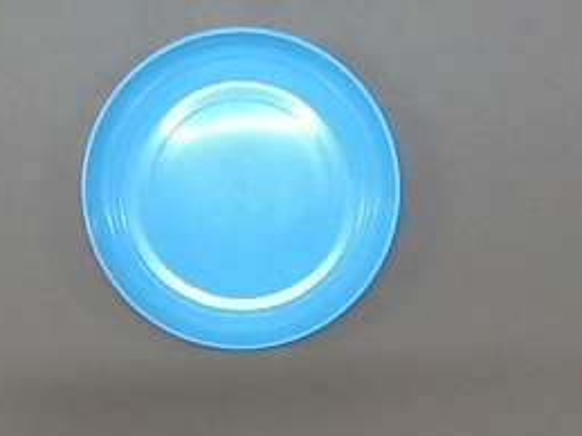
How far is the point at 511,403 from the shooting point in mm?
581

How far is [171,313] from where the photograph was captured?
55.1cm

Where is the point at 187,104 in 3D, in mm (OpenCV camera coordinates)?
(-65, -70, 555)

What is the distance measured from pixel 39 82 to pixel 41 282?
12.8 cm

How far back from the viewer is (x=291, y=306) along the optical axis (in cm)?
56.0

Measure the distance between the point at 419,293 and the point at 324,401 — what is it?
0.094 meters

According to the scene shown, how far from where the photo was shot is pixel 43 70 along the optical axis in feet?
1.832

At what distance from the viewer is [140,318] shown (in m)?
0.566

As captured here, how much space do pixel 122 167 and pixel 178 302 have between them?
0.302 ft

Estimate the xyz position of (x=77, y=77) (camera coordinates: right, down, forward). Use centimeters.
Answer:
(-13.6, -8.8, 55.9)

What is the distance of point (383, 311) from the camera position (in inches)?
22.61

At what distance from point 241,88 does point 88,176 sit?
0.359 ft

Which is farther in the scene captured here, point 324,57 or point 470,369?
point 470,369

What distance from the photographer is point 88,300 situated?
0.564 meters

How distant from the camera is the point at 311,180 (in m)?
0.562

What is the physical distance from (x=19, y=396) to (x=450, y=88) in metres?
0.345

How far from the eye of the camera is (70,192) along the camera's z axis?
56.1 cm

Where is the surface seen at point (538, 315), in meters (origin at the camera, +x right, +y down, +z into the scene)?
(0.161, 0.065, 0.580)

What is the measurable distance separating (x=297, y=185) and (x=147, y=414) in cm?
18.1
